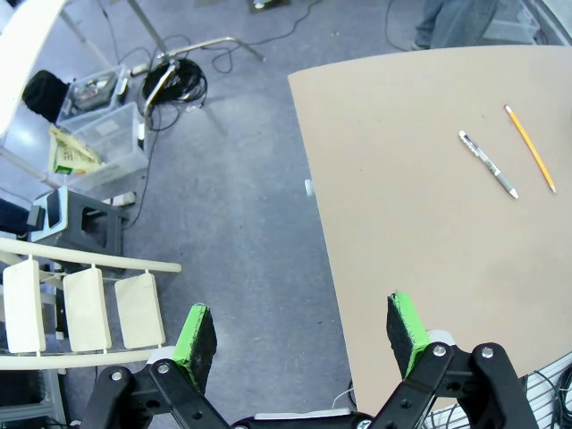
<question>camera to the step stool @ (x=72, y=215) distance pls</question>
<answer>Maybe 1.20 m.</answer>
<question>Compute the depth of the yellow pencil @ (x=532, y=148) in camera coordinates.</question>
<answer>Its depth is about 0.44 m.</answer>
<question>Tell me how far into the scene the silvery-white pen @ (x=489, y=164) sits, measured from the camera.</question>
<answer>Around 0.44 m.</answer>
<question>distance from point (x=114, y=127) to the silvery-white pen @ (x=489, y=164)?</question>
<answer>About 1.89 m, straight-line.</answer>
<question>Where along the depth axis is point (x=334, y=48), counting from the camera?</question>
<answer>I'd say 1.67 m.</answer>
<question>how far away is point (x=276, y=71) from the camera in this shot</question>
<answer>Estimated at 1.69 m.</answer>
